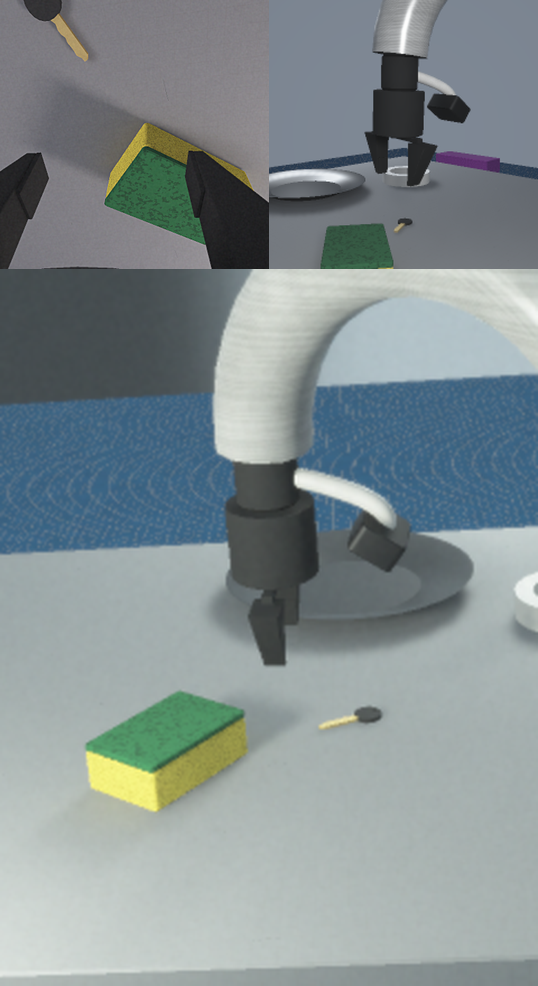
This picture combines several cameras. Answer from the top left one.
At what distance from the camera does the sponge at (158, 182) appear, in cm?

18.0 cm.

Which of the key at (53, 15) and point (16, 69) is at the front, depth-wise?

The key at (53, 15).

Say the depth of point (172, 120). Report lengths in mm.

194 mm.

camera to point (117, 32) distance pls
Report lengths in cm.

15.8 cm.

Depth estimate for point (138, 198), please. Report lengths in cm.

19.1 cm.

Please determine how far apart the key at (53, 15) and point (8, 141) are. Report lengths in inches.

4.8 in.

